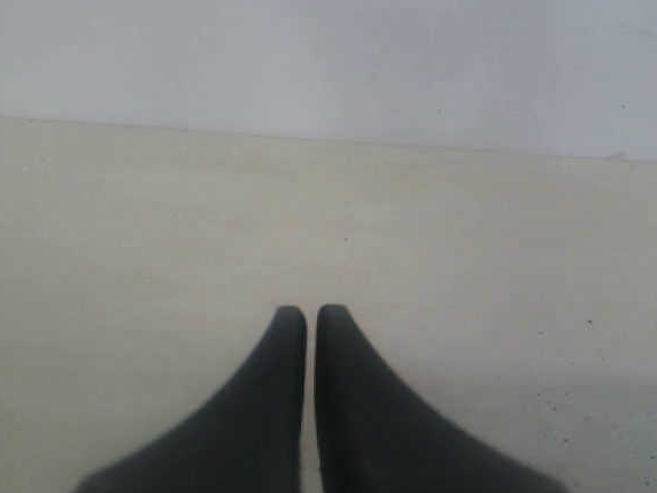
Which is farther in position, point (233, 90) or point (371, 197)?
point (233, 90)

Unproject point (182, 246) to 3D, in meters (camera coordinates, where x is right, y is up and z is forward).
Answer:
(-0.125, 0.000, 0.481)

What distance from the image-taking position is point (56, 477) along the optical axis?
302mm

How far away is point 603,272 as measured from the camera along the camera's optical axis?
0.489 m

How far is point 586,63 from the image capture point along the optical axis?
62.4 cm

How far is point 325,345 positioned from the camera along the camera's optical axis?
0.320ft

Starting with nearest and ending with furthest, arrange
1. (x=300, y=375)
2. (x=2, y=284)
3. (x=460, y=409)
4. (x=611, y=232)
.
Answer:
1. (x=300, y=375)
2. (x=460, y=409)
3. (x=2, y=284)
4. (x=611, y=232)

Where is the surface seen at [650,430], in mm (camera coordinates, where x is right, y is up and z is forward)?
(194, -110, 355)

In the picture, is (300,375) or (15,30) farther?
(15,30)

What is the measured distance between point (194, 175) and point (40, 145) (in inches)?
7.36

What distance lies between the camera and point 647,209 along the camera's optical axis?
1.927 ft

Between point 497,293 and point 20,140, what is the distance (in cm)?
53.8

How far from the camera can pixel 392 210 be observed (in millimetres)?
553

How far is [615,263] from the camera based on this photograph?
0.501 metres

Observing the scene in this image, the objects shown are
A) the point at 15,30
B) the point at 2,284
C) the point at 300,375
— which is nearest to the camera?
the point at 300,375

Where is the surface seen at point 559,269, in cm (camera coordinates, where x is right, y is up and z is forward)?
(19.6, -1.9, 48.9)

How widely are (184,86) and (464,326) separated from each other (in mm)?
429

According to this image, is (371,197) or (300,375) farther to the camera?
(371,197)

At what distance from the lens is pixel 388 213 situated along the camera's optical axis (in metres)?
0.550

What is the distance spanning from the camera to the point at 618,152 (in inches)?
27.00

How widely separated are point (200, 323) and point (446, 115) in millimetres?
405

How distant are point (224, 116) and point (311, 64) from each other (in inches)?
4.86
